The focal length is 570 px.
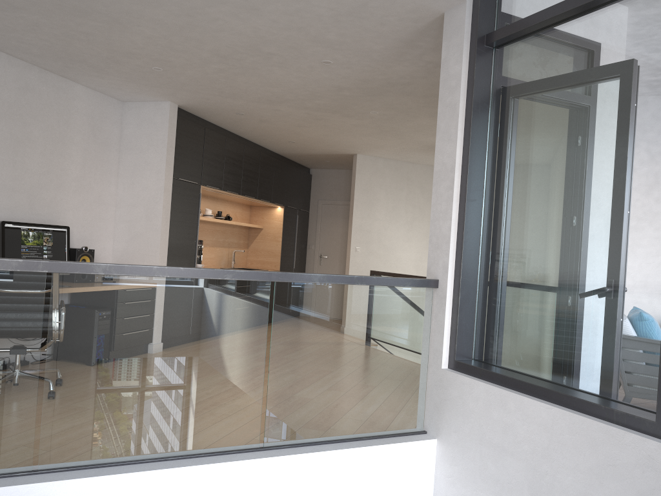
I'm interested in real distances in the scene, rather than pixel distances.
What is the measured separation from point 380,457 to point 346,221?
7.36 meters

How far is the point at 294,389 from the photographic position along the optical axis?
2946 millimetres

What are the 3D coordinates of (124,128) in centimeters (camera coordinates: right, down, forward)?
(-227, -131, 629)

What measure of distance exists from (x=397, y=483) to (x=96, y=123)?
186 inches

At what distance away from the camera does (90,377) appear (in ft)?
8.20

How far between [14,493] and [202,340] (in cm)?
95

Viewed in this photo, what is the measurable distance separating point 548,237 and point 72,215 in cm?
464

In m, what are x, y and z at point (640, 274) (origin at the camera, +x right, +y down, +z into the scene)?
(1.30, 0.11, 2.40)

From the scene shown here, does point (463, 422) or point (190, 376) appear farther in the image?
point (463, 422)

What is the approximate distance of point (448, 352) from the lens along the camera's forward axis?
10.7 ft

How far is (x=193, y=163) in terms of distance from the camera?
6658 mm

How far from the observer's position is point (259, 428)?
286 centimetres

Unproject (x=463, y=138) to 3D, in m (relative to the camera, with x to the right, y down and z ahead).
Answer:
(0.76, -0.63, 3.27)

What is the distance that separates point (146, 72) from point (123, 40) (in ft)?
2.57

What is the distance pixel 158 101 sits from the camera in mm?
6170

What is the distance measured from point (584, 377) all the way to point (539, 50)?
166 centimetres

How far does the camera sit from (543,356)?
2.83 m

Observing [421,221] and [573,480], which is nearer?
[573,480]

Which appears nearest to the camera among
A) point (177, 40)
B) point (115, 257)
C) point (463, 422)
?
point (463, 422)

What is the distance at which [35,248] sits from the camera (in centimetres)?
511

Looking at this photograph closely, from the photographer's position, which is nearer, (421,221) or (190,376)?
(190,376)

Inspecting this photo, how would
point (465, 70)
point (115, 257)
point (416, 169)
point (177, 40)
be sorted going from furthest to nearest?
point (416, 169), point (115, 257), point (177, 40), point (465, 70)

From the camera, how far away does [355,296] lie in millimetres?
3099
